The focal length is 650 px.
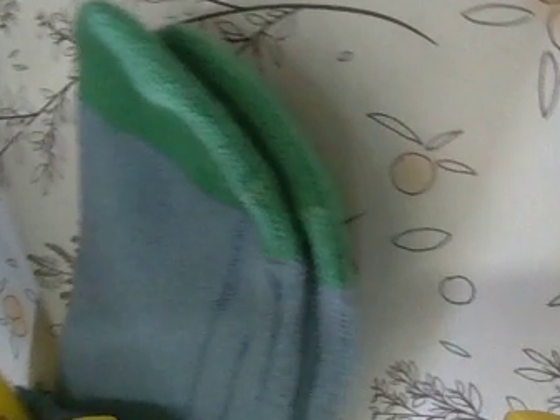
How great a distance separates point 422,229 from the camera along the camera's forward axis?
11.9 centimetres

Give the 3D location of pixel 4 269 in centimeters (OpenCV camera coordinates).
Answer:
(-8.4, 1.8, 20.1)

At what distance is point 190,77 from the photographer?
0.403 ft

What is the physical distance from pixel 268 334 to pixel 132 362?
0.157 ft

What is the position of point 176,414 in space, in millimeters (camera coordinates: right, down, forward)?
(-24, 47, 152)

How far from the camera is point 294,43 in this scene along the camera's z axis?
12.8 centimetres

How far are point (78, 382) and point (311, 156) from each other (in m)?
0.101

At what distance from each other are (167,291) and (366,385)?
0.159ft

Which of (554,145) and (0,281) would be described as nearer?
(554,145)

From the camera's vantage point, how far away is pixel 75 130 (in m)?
0.171

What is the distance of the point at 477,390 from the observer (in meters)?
0.119

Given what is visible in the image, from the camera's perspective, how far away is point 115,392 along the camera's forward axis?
0.544 ft

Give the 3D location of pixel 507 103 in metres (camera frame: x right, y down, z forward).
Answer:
(0.038, -0.018, 0.106)

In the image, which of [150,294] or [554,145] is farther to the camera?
[150,294]

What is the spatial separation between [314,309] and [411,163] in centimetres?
3.2

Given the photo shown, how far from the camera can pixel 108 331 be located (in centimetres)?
16.2

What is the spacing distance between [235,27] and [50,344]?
113mm

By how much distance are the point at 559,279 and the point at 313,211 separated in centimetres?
4.3

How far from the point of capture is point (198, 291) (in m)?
0.141

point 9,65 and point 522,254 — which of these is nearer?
point 522,254

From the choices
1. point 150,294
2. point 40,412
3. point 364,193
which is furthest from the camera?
point 40,412

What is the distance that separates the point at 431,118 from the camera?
0.376 ft

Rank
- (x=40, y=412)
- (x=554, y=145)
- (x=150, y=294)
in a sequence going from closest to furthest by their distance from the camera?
(x=554, y=145) → (x=150, y=294) → (x=40, y=412)
